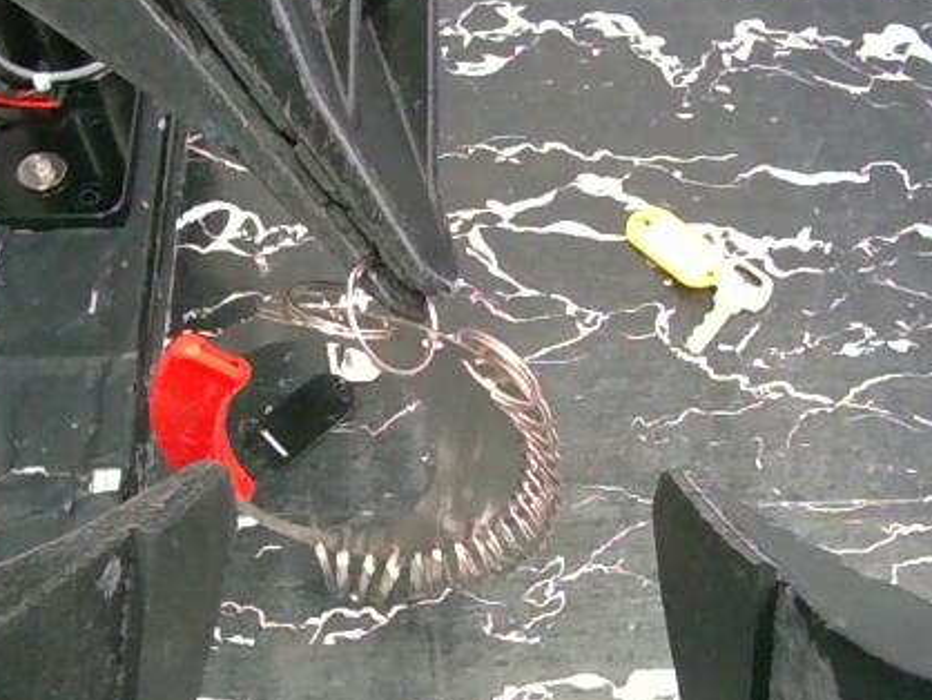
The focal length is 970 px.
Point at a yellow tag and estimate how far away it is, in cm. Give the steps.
Location: (663, 237)
Edge pixels: (635, 214), (717, 278)
Apparent span = sqrt((717 - 635)**2 + (278 - 214)**2) = 104 px
True span ~ 4.7 cm
Distance from the camera = focal length * true span / apparent span = 970 * 4.7 / 104 = 43.8 cm
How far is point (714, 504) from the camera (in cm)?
12.0
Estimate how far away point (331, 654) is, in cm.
32.9
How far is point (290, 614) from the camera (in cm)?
33.5
